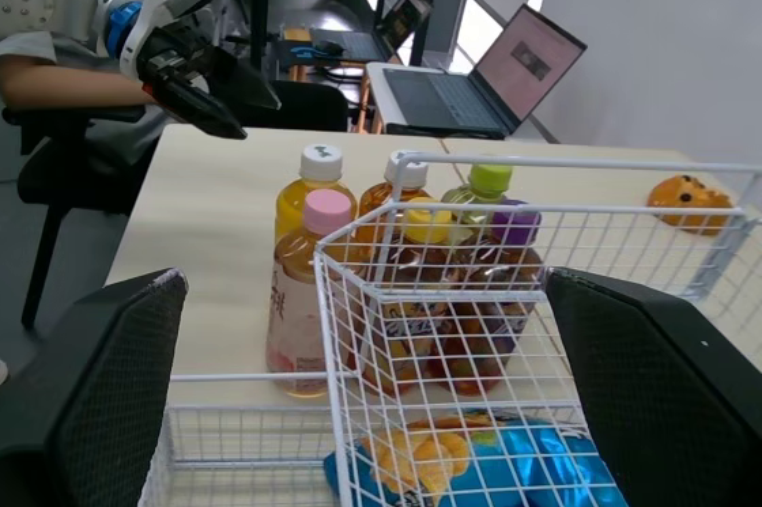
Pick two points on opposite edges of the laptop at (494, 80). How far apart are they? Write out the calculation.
Real span: about 42.4 cm
Endpoints: (407, 121), (579, 41)
Apparent span = sqrt((579 - 407)^2 + (121 - 41)^2) = 190 px
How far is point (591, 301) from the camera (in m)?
0.09
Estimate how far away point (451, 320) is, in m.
0.37
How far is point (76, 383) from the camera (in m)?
0.06
